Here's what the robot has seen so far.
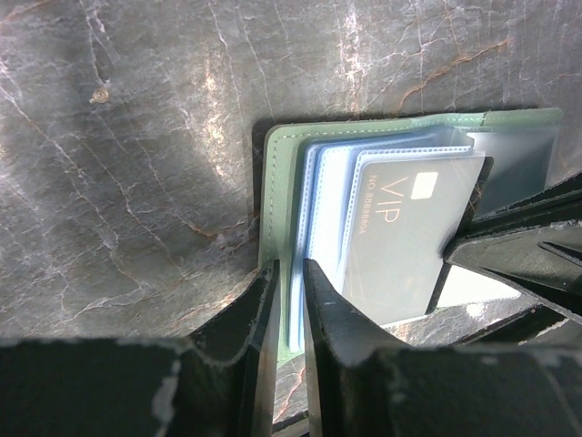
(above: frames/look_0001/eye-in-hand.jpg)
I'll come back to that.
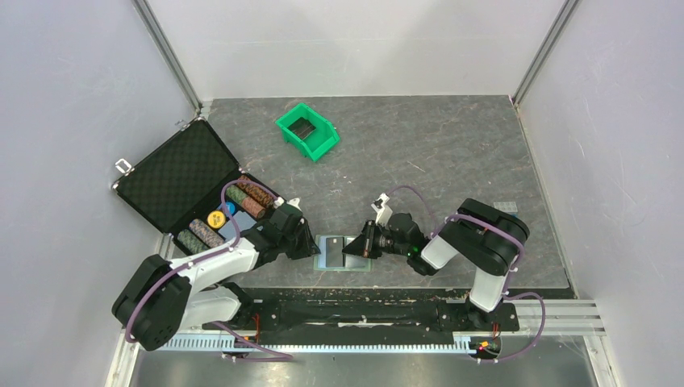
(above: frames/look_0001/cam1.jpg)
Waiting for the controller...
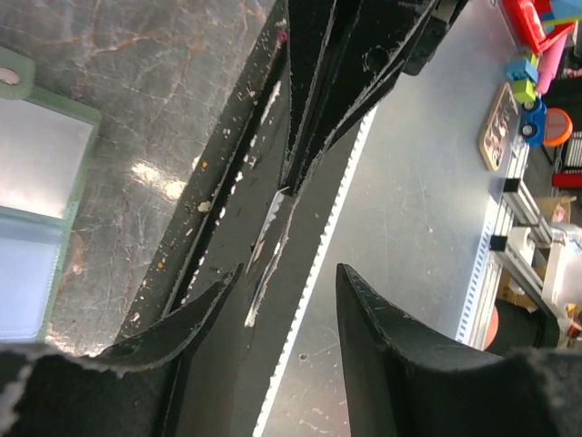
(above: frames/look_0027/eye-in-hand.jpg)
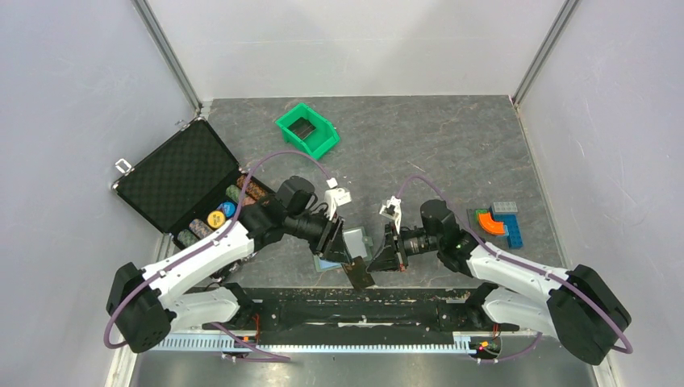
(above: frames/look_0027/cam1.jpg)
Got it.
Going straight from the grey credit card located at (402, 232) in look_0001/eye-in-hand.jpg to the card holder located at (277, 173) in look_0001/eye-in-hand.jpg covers 5.8cm.
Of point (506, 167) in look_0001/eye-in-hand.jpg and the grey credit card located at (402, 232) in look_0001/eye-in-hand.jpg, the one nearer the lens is the grey credit card located at (402, 232) in look_0001/eye-in-hand.jpg.
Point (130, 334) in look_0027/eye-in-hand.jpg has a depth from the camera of 27.2cm.
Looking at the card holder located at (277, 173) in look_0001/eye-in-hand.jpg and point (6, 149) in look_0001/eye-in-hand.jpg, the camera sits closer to point (6, 149) in look_0001/eye-in-hand.jpg.
